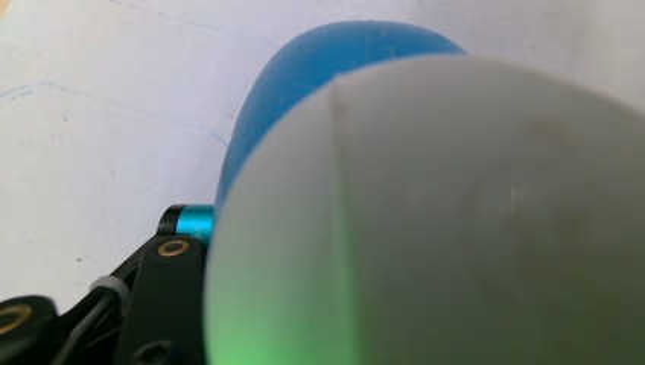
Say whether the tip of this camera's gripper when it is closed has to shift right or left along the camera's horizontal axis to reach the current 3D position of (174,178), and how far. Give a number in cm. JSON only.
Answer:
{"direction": "left", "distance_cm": 10.7}

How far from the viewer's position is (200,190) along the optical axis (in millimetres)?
213

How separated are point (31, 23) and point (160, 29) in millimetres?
96

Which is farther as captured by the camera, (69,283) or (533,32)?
(533,32)

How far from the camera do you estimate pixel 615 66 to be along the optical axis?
0.724ft

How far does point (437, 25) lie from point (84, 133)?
255 millimetres

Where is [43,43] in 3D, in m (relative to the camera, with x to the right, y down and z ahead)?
(-0.200, -0.100, 0.235)

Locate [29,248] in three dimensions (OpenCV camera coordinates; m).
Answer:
(-0.187, 0.043, 0.210)

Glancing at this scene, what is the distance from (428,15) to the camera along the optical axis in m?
0.231

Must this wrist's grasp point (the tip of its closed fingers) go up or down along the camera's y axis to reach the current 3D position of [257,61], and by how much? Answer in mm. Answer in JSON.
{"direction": "up", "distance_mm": 90}

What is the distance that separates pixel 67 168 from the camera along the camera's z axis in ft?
0.717

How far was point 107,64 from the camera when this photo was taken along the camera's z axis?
0.758ft

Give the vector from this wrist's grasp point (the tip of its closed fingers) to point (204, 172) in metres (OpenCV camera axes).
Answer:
(-0.087, -0.012, 0.102)

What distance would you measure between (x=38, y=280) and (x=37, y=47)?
0.536ft

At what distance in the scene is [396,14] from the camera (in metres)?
0.232

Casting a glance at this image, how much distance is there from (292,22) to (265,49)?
0.028 meters

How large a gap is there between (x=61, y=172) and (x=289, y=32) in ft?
0.595

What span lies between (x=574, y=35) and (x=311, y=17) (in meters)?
0.183

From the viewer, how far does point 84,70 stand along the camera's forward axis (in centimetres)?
23.1

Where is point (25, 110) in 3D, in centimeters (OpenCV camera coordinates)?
(-20.5, -4.9, 22.7)

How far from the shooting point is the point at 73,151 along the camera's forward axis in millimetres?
220

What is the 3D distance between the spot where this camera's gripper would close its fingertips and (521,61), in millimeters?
189

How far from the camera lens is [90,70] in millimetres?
231
